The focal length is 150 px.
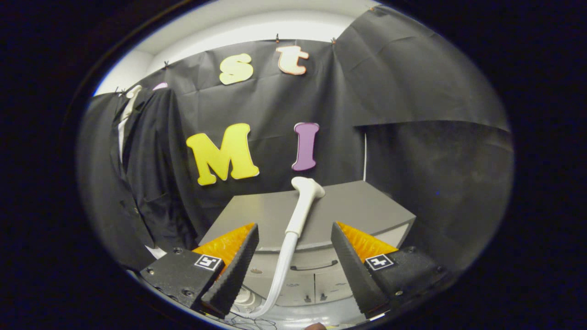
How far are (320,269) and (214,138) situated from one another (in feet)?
2.574

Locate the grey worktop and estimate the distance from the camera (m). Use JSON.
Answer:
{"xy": [362, 206], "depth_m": 0.366}

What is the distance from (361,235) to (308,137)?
28.47 inches

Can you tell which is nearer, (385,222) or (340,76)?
(385,222)

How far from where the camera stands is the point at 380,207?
13.28 inches

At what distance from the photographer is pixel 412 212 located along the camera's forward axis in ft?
1.431

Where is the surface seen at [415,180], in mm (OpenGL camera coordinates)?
(451, -62, -430)

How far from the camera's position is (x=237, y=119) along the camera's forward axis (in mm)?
682

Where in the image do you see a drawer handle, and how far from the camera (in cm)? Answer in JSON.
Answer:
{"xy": [313, 265], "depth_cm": 27.3}

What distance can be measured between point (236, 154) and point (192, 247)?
0.551m

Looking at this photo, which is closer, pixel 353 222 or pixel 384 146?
pixel 353 222

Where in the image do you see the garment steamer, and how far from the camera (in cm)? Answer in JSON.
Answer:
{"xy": [300, 208], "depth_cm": 32.5}

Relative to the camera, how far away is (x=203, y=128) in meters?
0.645

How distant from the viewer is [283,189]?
832 mm

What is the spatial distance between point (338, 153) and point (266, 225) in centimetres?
62.5

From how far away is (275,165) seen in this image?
787mm

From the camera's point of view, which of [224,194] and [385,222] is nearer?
[385,222]

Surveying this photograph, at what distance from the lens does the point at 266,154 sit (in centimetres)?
76.0

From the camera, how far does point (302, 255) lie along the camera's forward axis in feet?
0.842

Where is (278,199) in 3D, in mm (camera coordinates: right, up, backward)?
(-64, -124, -483)

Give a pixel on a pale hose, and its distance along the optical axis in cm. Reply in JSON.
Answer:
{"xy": [280, 270], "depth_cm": 19.3}

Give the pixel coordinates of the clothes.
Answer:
(142, 174)
